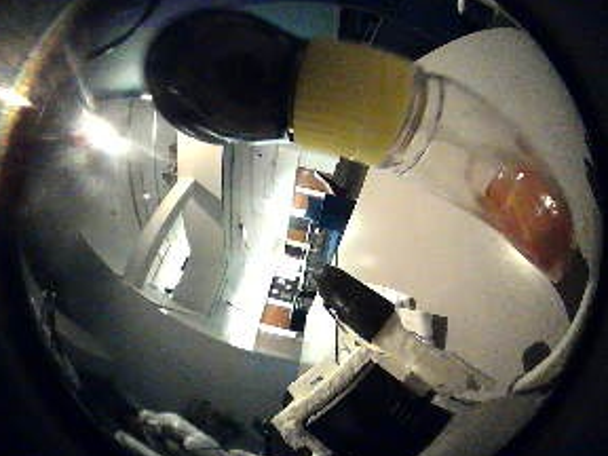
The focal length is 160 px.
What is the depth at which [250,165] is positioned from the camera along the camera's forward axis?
4.334 meters

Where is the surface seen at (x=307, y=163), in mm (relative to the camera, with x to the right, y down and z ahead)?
(101, -2280, 5425)

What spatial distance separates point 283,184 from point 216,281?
3963 millimetres

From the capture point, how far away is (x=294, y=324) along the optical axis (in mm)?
2606

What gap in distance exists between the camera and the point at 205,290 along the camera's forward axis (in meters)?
4.115

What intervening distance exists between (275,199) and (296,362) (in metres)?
5.223

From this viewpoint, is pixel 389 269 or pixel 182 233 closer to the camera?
pixel 389 269

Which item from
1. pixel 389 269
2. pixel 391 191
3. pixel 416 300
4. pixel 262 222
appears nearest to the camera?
pixel 416 300

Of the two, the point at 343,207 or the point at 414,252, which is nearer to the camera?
the point at 414,252

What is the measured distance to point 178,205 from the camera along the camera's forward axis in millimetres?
3124

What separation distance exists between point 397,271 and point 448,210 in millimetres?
151

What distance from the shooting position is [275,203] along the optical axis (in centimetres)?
603.4

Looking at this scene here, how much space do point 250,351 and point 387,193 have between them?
2.345 metres

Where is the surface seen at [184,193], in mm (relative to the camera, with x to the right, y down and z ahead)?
(-2854, -821, 3251)

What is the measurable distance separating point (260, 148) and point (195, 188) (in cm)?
225.6

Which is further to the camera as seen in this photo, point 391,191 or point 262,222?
point 262,222

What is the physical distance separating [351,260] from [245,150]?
14.361 ft

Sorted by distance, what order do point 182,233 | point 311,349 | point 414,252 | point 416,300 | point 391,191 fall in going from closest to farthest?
point 416,300, point 414,252, point 391,191, point 311,349, point 182,233

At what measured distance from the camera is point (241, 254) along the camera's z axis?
5.197 metres

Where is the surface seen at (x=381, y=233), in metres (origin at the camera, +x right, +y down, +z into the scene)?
(0.198, 0.014, 0.386)

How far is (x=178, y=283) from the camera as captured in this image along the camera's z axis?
411.2cm

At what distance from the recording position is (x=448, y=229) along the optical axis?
169 mm

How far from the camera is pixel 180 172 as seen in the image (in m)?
3.545
